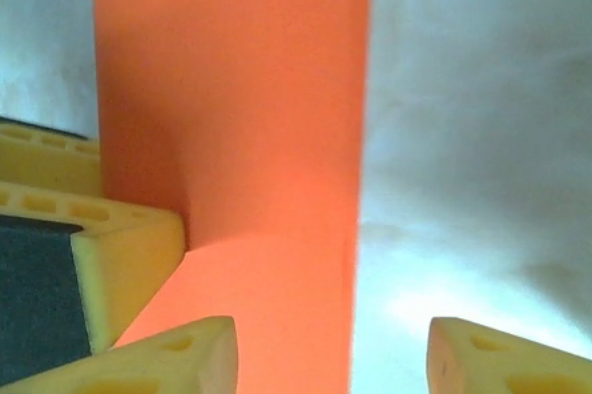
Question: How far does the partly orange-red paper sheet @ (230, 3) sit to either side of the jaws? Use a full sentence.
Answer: With respect to the gripper tips, the lateral displacement of the partly orange-red paper sheet @ (230, 3) is 1.1 in left.

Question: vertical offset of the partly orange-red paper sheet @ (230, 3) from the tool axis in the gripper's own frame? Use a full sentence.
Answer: From the hand camera's perspective, the partly orange-red paper sheet @ (230, 3) is offset from the gripper centerline by 1.8 in up.

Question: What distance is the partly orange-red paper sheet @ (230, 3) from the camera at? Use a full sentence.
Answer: From the lens, the partly orange-red paper sheet @ (230, 3) is about 5.7 in away.

